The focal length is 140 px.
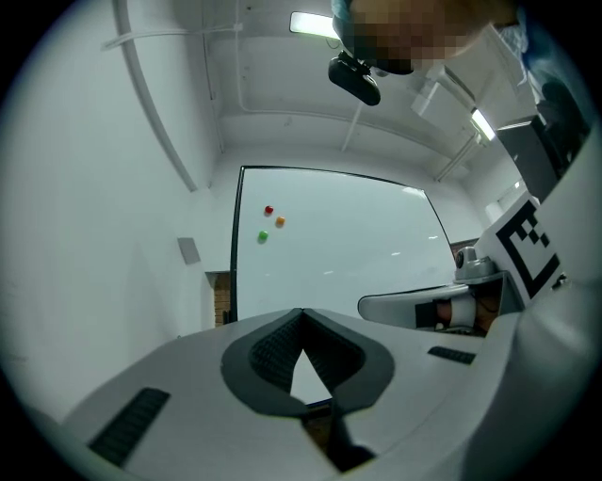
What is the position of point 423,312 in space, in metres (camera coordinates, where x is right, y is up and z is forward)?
(0.086, -0.051, 0.075)

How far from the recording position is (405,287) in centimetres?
46.2

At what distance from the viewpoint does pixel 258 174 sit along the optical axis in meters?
0.546

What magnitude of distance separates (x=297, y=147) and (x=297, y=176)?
1.513 meters

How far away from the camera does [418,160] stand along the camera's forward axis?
2011mm

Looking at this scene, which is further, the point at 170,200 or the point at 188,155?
the point at 188,155

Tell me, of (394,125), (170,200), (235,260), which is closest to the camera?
(235,260)

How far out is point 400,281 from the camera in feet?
1.535

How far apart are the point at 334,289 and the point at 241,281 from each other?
277 mm

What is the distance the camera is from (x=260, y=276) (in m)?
0.394

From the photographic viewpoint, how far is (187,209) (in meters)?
0.992

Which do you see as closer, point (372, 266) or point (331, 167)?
point (372, 266)

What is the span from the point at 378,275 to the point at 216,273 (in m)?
1.156

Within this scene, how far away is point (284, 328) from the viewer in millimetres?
78

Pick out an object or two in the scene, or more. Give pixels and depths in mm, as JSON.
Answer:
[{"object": "whiteboard", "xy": [357, 246], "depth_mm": 494}]

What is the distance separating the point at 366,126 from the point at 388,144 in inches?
21.61

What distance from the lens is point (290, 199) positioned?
52.3cm

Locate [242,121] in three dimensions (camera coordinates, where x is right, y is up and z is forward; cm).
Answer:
(-69.5, 142.1, 133.5)
